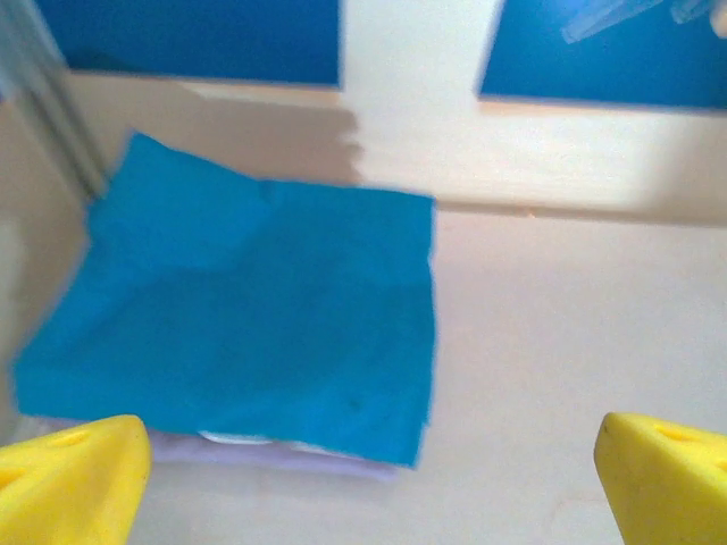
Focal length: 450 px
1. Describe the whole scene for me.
A folded teal-blue cloth sits on a pale surface at the left, with the edge of a lavender cloth showing beneath it. Behind it is a light-colored upright panel with blue areas at the top of the view. Yellow gripper fingers poke in at the lower left and lower right, and the right side of the surface is mostly clear.
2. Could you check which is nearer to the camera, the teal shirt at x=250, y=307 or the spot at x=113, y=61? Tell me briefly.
The teal shirt at x=250, y=307.
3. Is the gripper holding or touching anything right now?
No, the yellow fingers are open with nothing held between them.
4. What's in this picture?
A teal-blue piece of folded fabric lies on top of a lavender one on a pale surface, with two yellow gripper fingers at the bottom corners.
